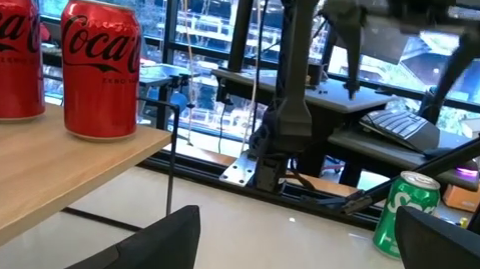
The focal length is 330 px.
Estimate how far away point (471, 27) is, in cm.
30.1
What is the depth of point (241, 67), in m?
1.032
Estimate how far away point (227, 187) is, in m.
0.584
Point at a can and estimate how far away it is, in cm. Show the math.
Pixel: (100, 26)
Edge pixels: (101, 2), (101, 139)
Size in the image = 139 - 2 = 137 px
True size ≈ 11.7 cm
Distance from the camera = focal length · true size / size in the image = 330 · 11.7 / 137 = 28.2 cm
